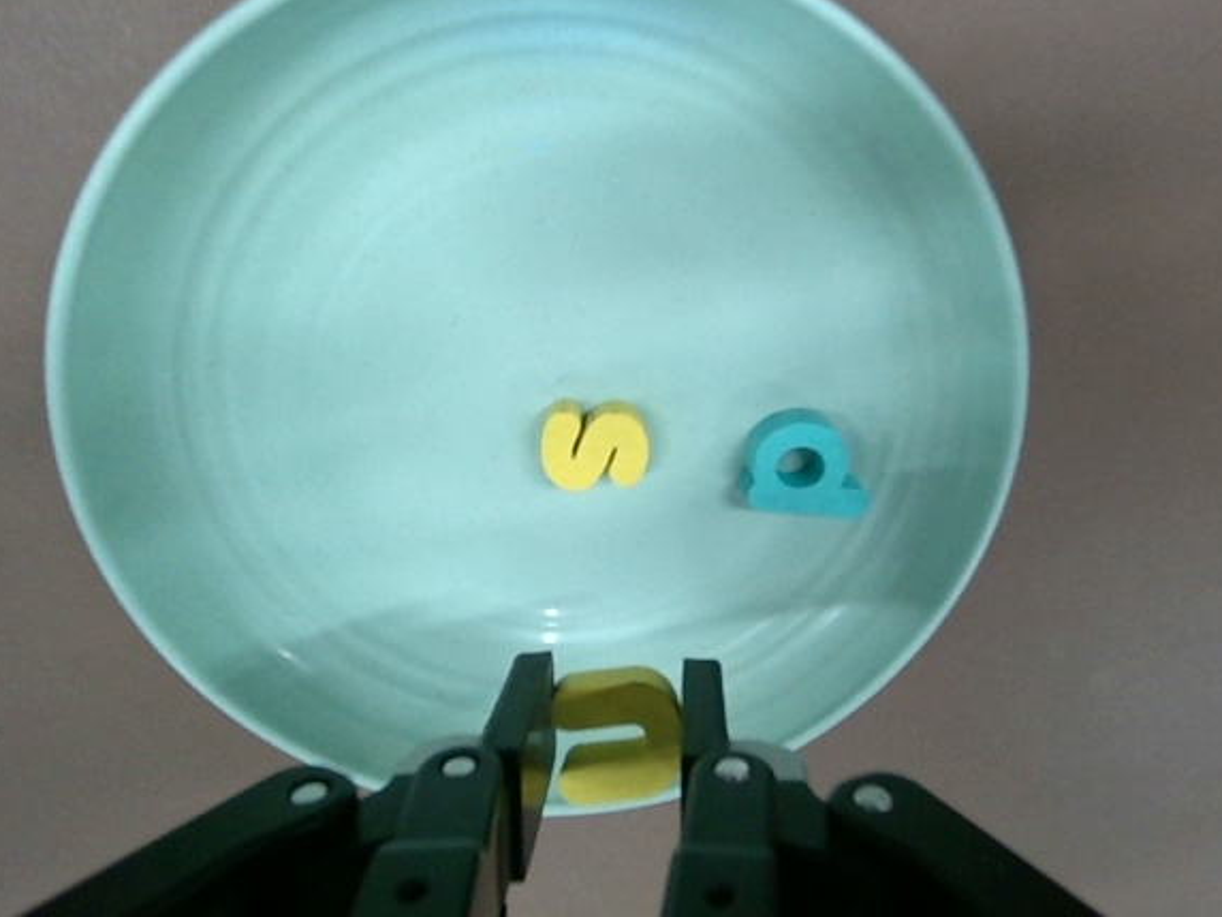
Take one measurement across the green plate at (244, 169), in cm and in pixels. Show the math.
True size ≈ 19.0 cm
Edges: (45, 386), (1022, 297)
Apparent size = √((1022 − 45)² + (386 − 297)²) = 981 px
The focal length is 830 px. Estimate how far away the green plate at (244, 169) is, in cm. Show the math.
Depth = focal length × true size ÷ apparent size = 830 × 19.0 ÷ 981 = 16.1 cm
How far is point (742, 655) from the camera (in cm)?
21.6
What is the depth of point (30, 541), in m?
0.193
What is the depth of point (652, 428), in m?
0.196
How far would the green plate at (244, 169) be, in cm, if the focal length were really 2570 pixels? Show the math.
Depth = focal length × true size ÷ apparent size = 2570 × 19.0 ÷ 981 = 49.8 cm
